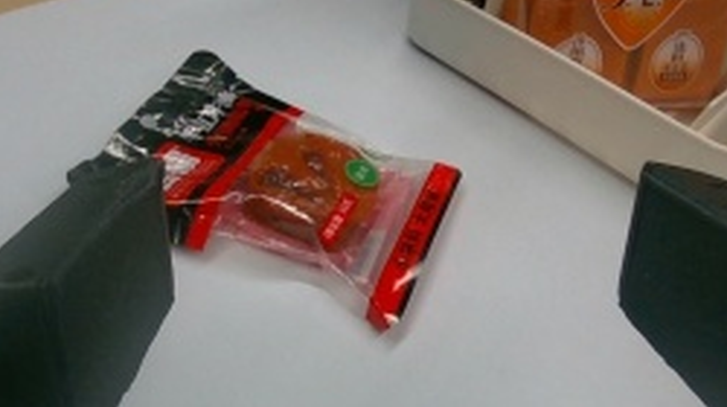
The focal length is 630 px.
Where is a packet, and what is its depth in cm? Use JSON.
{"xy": [277, 181], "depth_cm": 28.0}
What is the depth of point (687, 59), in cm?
37.6
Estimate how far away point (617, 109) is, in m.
0.329
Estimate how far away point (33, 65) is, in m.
0.339
